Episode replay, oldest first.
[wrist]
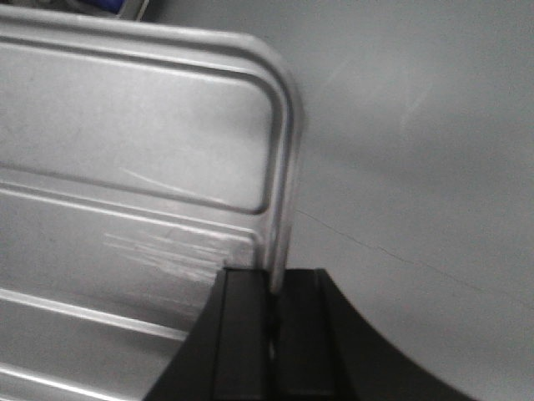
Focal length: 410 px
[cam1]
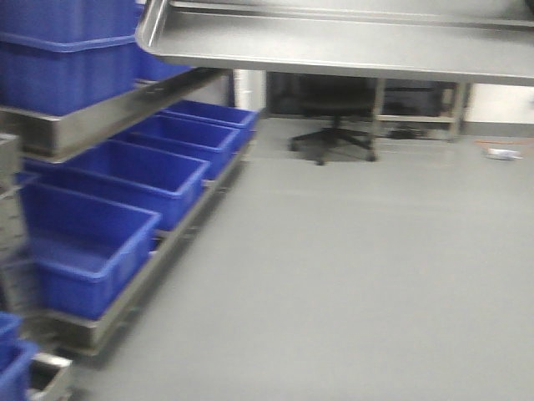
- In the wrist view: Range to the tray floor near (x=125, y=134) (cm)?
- approximately 11.9 cm
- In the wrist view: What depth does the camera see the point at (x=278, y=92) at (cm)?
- approximately 10.8 cm
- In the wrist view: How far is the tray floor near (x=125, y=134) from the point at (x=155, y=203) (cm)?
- approximately 2.4 cm
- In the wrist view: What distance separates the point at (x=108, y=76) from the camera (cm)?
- approximately 11.5 cm
